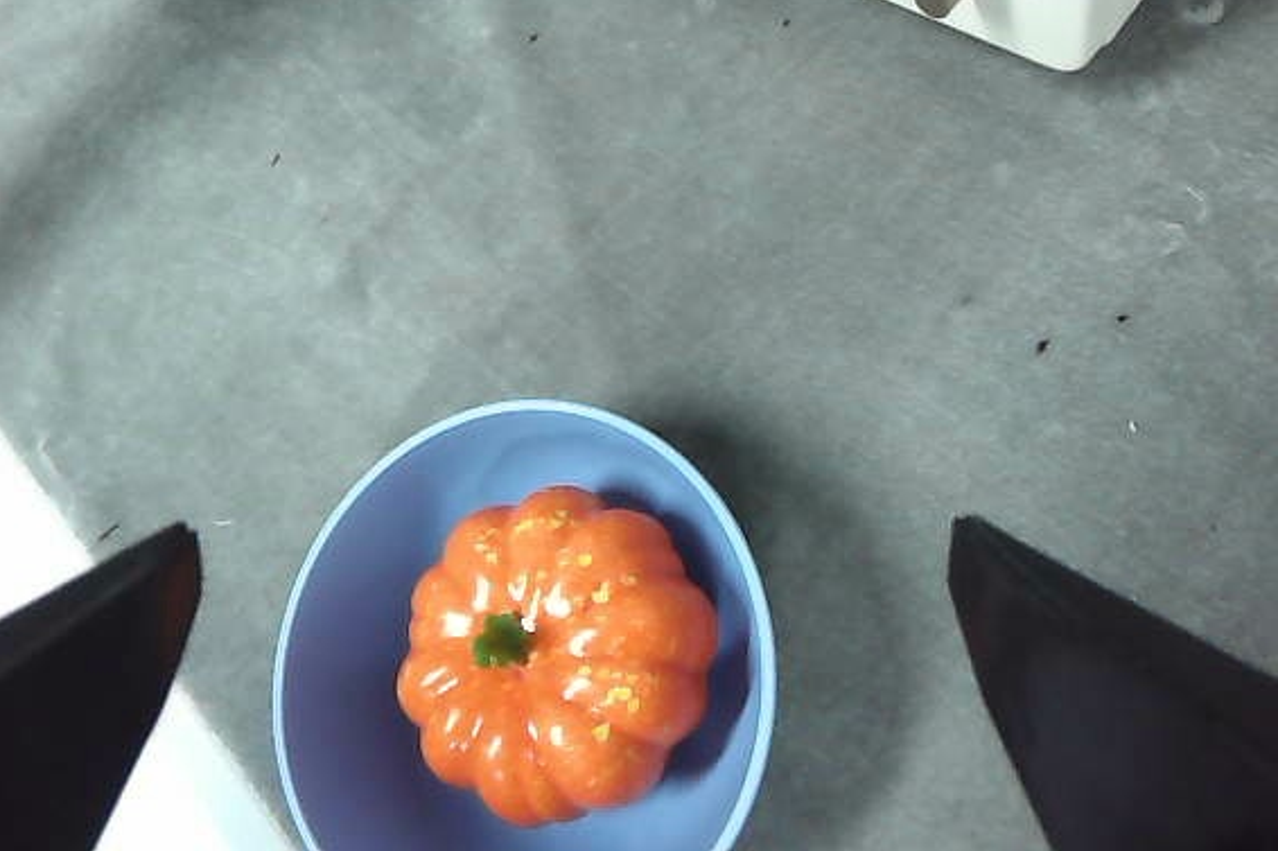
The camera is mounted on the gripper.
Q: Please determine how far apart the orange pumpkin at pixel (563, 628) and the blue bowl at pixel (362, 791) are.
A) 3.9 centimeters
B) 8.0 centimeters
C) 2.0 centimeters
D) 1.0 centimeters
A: B)
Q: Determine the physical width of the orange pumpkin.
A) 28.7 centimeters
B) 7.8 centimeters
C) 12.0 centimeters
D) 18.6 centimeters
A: B)
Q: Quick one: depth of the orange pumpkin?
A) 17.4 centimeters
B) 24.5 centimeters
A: B)
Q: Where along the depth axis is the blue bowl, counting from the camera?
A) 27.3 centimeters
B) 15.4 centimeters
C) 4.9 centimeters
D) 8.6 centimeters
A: A)
